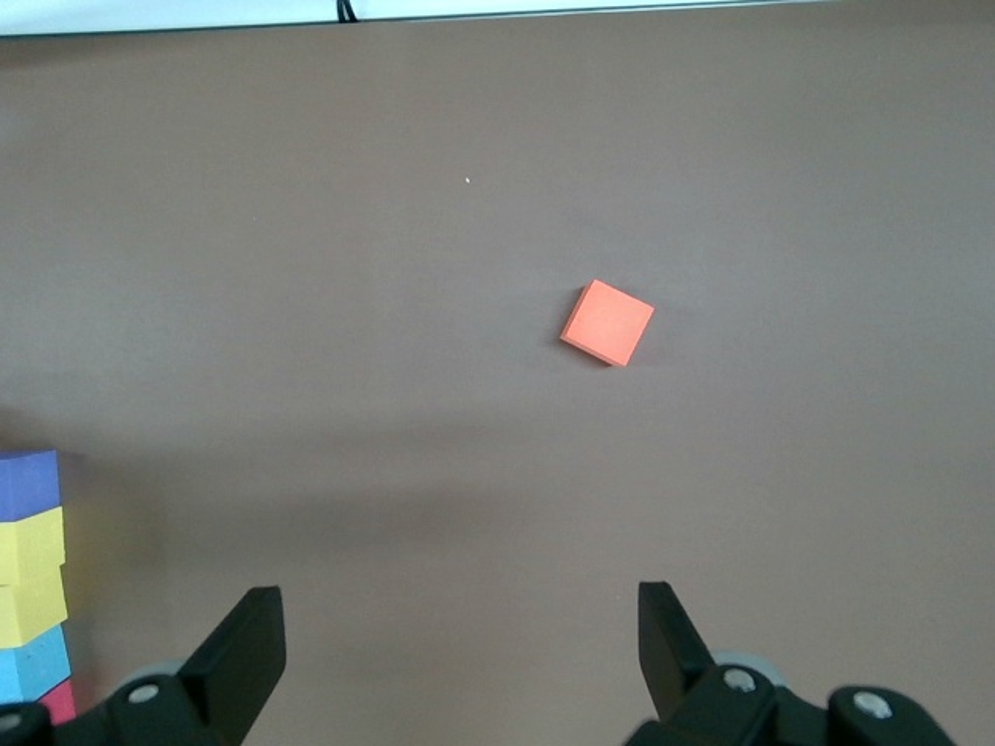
(1) Before I do anything, I need to know how wide the small orange foam cube at (607, 325) is.
[A] 5.0in
[B] 9.5in
[C] 2.6in
[D] 18.3in
Solution: C
